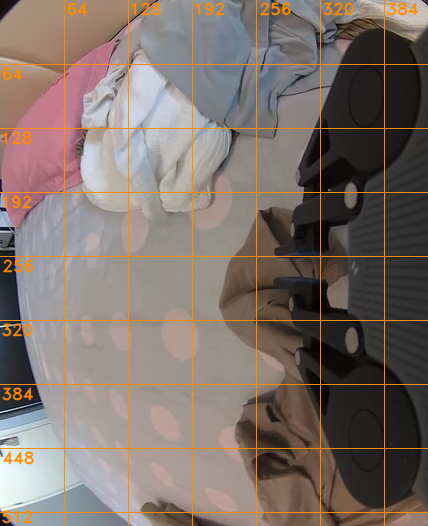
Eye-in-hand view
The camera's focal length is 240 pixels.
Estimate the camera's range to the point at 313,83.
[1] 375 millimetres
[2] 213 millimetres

2

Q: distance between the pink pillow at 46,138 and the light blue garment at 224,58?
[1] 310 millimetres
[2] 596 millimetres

2

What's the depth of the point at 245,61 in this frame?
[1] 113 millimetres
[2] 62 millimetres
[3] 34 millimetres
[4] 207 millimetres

4

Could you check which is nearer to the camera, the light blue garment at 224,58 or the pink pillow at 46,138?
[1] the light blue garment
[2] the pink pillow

1

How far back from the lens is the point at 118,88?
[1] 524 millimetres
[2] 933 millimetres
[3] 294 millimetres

3

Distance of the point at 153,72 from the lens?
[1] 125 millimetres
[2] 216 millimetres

2

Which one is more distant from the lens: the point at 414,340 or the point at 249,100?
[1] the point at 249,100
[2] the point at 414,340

1

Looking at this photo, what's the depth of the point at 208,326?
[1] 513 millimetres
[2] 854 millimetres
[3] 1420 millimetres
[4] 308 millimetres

4

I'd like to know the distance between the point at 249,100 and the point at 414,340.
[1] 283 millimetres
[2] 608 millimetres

1

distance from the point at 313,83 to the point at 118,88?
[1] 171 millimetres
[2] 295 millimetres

2

